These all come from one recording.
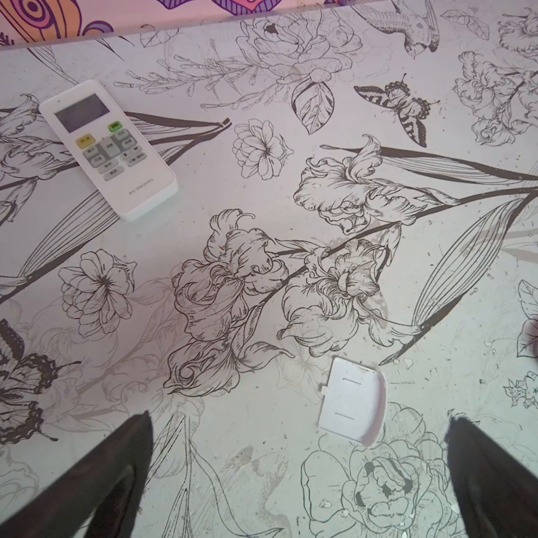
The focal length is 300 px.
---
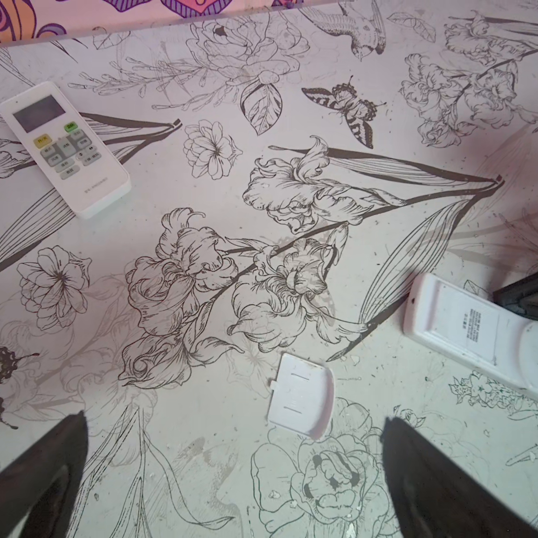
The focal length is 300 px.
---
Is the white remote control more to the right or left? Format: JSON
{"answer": "left"}
